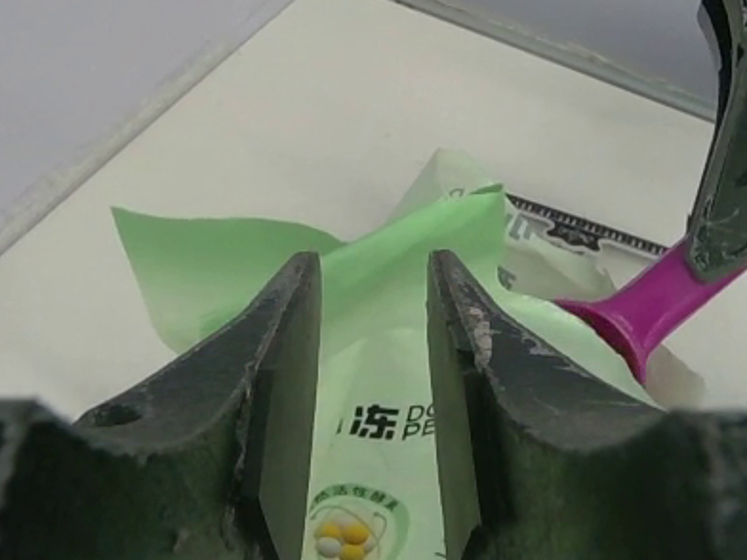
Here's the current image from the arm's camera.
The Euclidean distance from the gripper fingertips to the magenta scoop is 16 cm.
